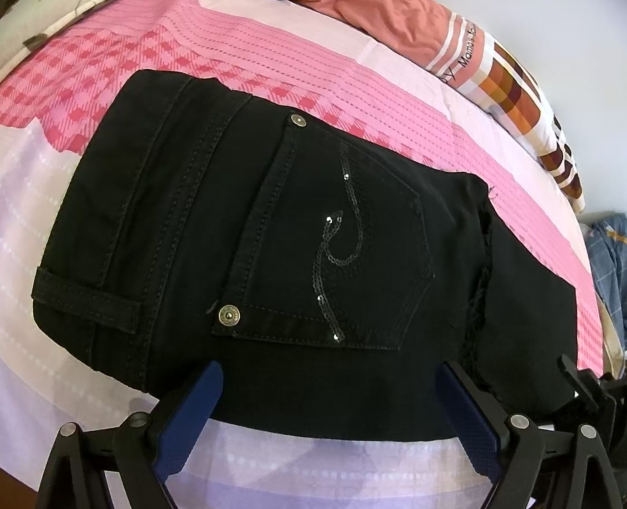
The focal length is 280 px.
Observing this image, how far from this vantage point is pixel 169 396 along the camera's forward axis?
0.08 meters

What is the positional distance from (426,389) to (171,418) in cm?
14.8

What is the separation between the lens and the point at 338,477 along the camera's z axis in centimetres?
11.5

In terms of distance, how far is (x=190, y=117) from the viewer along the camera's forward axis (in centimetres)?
12.2

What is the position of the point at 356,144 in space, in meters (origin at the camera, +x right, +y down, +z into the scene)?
(0.026, -0.071, 0.169)

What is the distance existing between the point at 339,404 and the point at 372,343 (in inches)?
1.52

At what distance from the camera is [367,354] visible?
0.469 feet

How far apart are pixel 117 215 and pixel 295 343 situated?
102mm

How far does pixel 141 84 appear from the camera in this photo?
0.11 meters

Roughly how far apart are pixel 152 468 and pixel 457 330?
0.641ft

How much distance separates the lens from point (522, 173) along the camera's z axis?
398 millimetres

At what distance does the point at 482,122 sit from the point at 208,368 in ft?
1.76

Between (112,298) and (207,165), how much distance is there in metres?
0.07

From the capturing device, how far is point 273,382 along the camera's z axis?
0.12 m

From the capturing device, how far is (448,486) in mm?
129

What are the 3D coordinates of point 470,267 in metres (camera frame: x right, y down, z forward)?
(0.124, 0.008, 0.200)

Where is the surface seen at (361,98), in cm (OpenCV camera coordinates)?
(4.7, -16.5, 26.0)

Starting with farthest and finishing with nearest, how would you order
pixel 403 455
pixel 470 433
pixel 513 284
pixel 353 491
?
pixel 513 284
pixel 403 455
pixel 353 491
pixel 470 433

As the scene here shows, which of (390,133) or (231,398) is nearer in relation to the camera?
(231,398)

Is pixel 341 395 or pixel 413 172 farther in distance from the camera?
pixel 413 172

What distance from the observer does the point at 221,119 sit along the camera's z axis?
0.13 m

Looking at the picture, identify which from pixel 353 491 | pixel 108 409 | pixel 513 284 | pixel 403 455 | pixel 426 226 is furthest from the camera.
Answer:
pixel 513 284
